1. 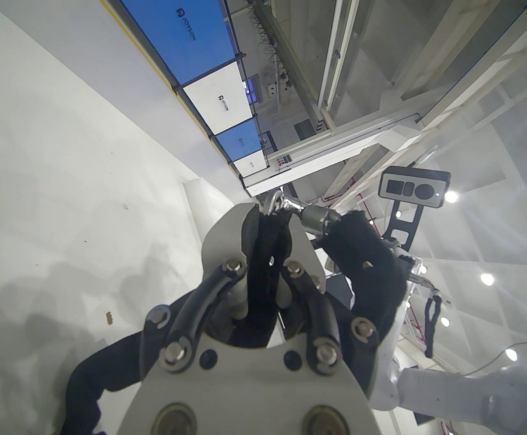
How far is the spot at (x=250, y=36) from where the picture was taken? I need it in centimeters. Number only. 469
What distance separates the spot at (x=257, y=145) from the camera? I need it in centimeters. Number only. 470
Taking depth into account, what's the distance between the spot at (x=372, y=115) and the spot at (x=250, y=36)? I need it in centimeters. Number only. 358
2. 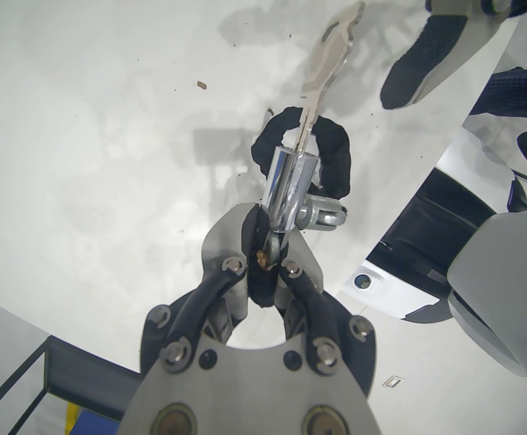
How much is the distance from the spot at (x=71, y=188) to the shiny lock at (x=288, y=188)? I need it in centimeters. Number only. 31
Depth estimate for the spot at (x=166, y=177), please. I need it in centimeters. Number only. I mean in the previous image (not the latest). 40
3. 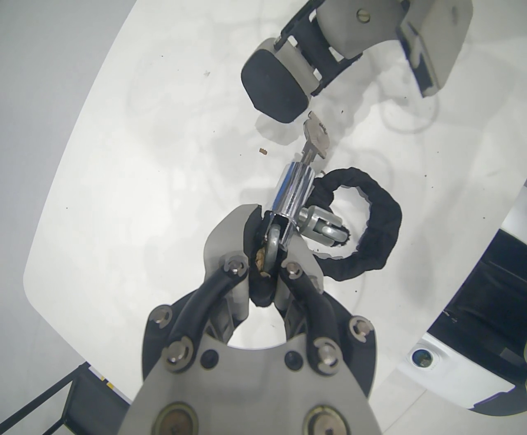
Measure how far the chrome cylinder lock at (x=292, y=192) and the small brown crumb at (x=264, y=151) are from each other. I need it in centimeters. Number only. 17
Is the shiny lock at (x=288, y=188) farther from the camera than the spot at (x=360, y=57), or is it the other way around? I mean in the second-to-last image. spot at (x=360, y=57)
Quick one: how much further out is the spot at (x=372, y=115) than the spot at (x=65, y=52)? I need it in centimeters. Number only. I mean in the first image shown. 309
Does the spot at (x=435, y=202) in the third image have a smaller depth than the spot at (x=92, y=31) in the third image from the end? Yep
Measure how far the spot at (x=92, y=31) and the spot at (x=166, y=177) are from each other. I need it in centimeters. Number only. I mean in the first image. 241
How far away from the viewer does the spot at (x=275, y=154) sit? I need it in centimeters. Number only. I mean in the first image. 550
